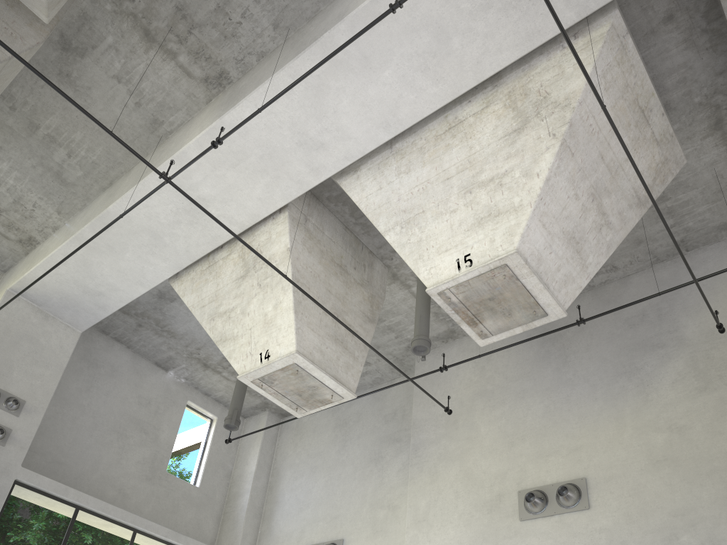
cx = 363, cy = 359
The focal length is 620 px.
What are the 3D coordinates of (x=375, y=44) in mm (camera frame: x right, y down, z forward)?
(131, -3325, 6582)

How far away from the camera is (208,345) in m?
12.7

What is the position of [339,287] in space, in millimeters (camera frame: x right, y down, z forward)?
(-354, -1043, 9011)

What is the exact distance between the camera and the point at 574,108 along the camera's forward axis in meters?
6.23

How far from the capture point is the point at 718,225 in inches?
354

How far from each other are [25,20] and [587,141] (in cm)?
589

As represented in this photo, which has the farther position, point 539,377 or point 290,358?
point 539,377

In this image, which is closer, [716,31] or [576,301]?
[716,31]

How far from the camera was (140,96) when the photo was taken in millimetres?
8199

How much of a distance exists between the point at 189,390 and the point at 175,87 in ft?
24.2

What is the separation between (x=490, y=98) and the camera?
6.93 metres

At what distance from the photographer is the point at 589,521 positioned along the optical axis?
830 cm

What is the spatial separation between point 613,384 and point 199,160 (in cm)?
656

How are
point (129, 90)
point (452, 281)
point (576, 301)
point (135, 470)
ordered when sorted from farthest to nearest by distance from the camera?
point (135, 470) > point (576, 301) > point (129, 90) > point (452, 281)

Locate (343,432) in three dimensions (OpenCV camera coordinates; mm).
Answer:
(-411, 1545, 13137)

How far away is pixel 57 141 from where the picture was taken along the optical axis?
8.91 m

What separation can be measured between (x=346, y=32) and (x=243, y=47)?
166 centimetres

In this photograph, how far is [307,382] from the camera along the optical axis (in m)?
8.28

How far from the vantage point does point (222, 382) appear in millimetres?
13768

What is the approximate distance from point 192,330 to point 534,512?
7.27 meters

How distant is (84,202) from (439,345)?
659 cm

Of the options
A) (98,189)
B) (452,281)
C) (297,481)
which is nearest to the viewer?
(452,281)

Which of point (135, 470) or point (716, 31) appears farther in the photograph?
point (135, 470)
